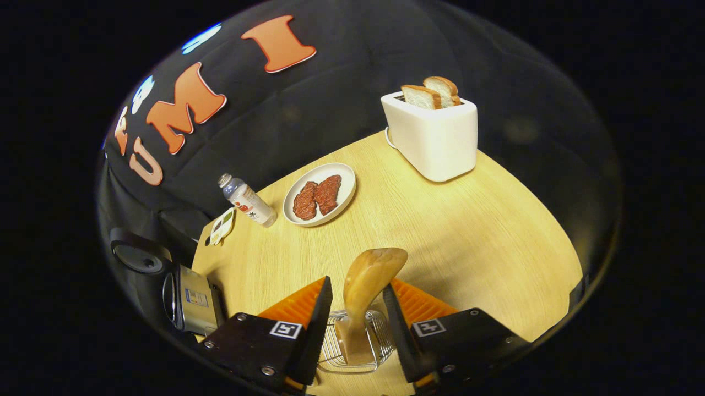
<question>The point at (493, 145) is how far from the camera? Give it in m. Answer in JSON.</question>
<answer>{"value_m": 0.477}</answer>
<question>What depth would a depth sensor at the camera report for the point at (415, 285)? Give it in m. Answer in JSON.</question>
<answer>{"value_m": 0.211}</answer>
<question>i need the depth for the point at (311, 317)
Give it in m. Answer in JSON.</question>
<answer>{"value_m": 0.082}</answer>
